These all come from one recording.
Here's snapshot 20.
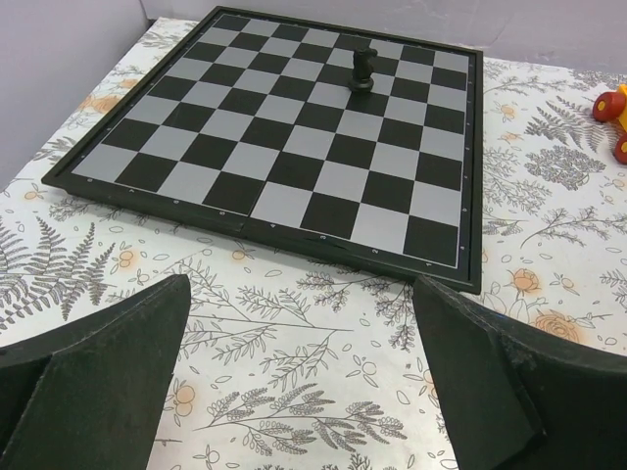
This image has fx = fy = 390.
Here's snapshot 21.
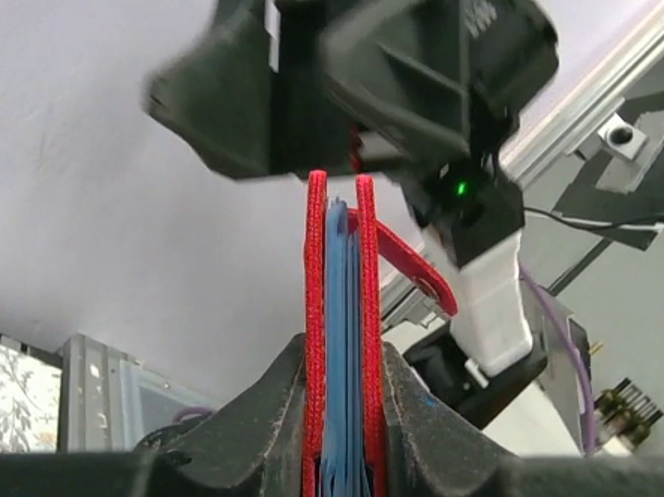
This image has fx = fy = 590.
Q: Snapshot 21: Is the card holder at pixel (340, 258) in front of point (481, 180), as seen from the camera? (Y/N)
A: Y
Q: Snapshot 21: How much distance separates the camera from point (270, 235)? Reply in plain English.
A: 71.4 cm.
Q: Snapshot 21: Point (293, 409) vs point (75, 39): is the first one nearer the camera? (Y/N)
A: Y
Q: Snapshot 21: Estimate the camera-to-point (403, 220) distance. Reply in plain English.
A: Estimated at 76.7 cm.
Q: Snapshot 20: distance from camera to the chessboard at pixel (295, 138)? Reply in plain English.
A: Depth: 31.8 cm.
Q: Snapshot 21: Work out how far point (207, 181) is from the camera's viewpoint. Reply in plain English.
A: 64.3 cm from the camera.
